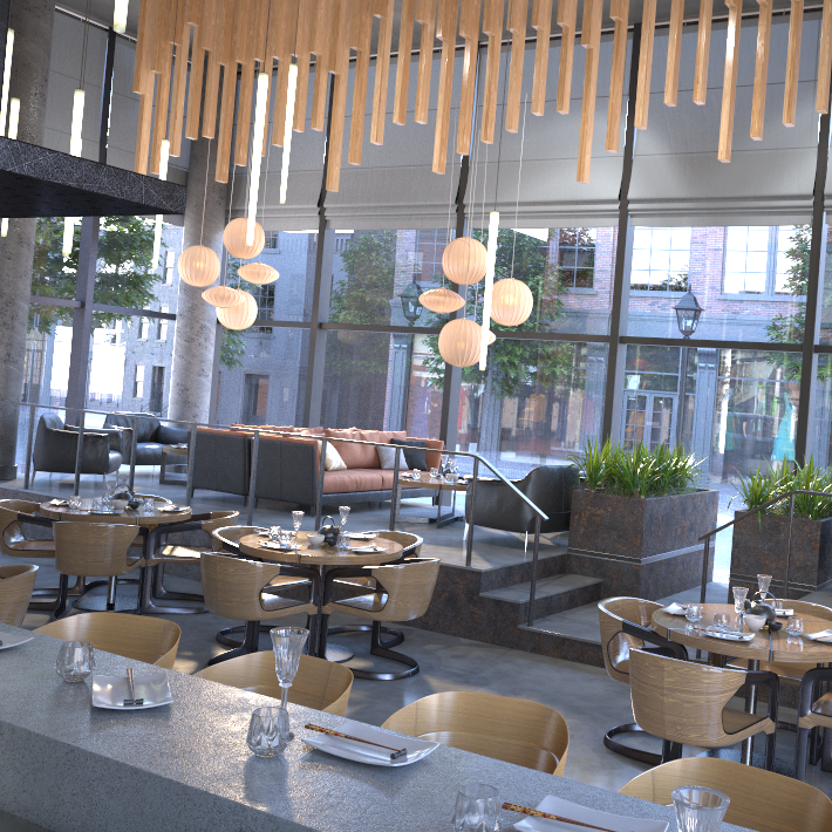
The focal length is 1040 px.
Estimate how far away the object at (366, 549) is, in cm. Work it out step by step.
Opposite edges: (349, 550), (386, 548)
Physical size ~ 25.0 cm
Apparent size = sqrt((386 - 349)**2 + (550 - 548)**2) = 37 px
Distance from the camera = focal length * physical size / apparent size = 1040 * 25.0 / 37 = 702.7 cm
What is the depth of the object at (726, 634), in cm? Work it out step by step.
Opposite edges: (688, 630), (754, 637)
Physical size ~ 32.7 cm
Apparent size = sqrt((754 - 688)**2 + (637 - 630)**2) = 66 px
Distance from the camera = focal length * physical size / apparent size = 1040 * 32.7 / 66 = 515.3 cm
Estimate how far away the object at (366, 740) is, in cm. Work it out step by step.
Opposite edges: (306, 727), (423, 757)
Physical size ~ 25.6 cm
Apparent size = sqrt((423 - 306)**2 + (757 - 727)**2) = 121 px
Distance from the camera = focal length * physical size / apparent size = 1040 * 25.6 / 121 = 220.0 cm
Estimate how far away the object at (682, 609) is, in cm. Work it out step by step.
Opposite edges: (661, 608), (703, 610)
Physical size ~ 22.6 cm
Apparent size = sqrt((703 - 661)**2 + (610 - 608)**2) = 42 px
Distance from the camera = focal length * physical size / apparent size = 1040 * 22.6 / 42 = 559.6 cm
